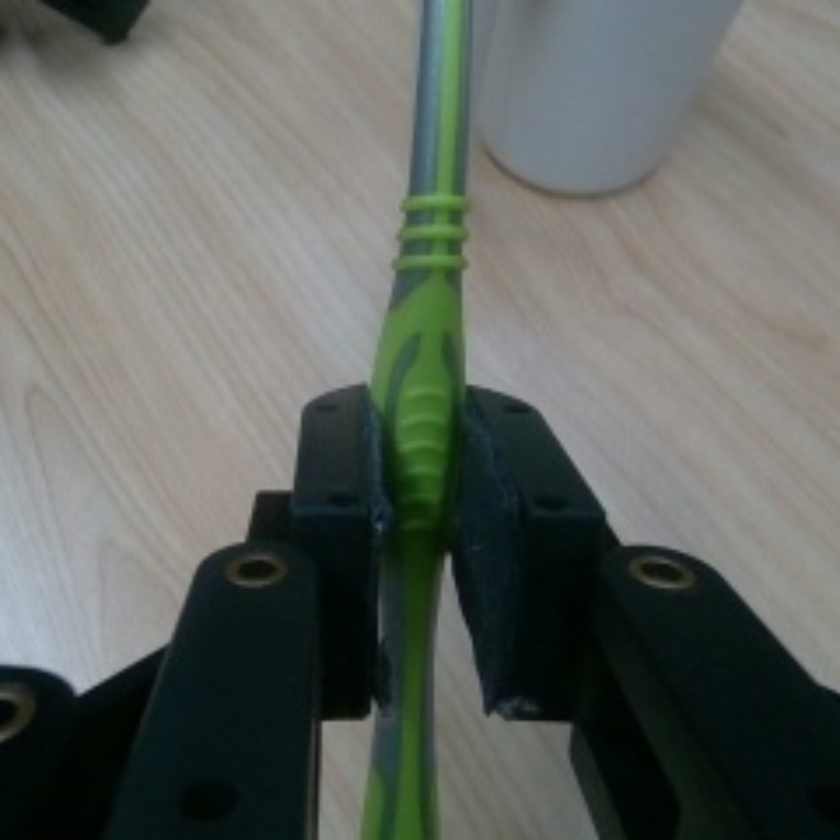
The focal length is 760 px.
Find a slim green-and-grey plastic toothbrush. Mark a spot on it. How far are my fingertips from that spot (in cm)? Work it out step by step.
Where the fingertips would meet: at (398, 463), depth ≈ 11.2 cm
Slim green-and-grey plastic toothbrush: at (421, 376), depth ≈ 9.6 cm
Ahead = object depth - fingertip depth = 9.6 - 11.2 = -1.6 cm
Right of the fingertips ≈ 0.2 cm
Down from the fingertips ≈ -1.2 cm
Distance = sqrt(ahead^2 + right^2 + down^2) = sqrt((-1.6)^2 + 0.2^2 + (-1.2)^2) = 2.0 cm
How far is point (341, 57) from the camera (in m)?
0.311
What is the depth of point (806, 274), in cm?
25.5
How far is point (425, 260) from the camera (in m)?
0.096
